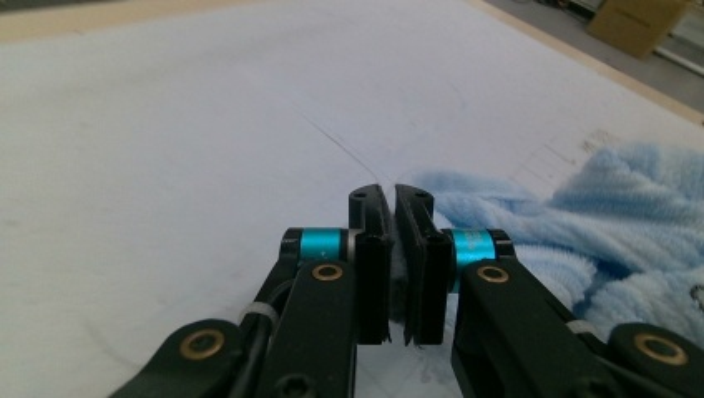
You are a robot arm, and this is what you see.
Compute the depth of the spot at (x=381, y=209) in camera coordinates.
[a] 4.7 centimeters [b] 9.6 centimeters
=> [b]
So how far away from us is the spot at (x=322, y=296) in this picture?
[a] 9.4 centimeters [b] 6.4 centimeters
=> [b]
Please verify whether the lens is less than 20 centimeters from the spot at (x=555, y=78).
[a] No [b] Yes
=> [a]
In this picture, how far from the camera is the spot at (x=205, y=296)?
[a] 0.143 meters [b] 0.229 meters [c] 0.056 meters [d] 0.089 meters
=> [a]
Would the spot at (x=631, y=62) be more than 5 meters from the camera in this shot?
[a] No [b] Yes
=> [a]
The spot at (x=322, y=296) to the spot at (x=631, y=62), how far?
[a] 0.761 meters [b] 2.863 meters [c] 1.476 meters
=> [b]
